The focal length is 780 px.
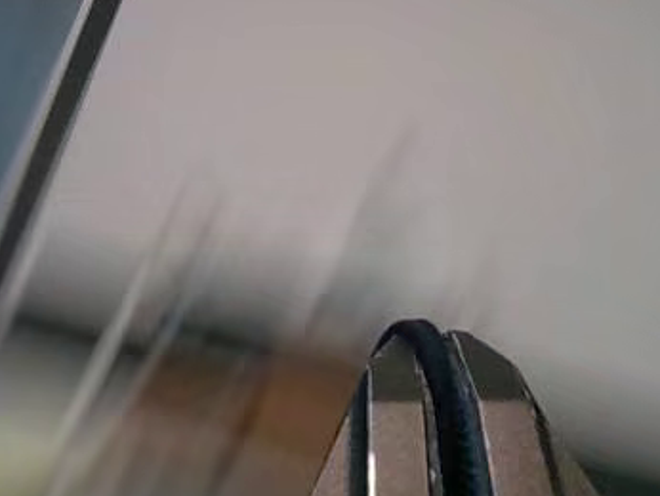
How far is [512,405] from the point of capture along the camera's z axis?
0.263 feet

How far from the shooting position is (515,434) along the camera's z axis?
0.252 ft

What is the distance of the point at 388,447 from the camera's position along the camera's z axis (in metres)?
0.077

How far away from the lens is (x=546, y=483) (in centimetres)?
7.2

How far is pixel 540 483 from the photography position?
0.236ft

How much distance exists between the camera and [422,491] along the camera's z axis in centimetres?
7.1

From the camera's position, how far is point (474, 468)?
0.072m
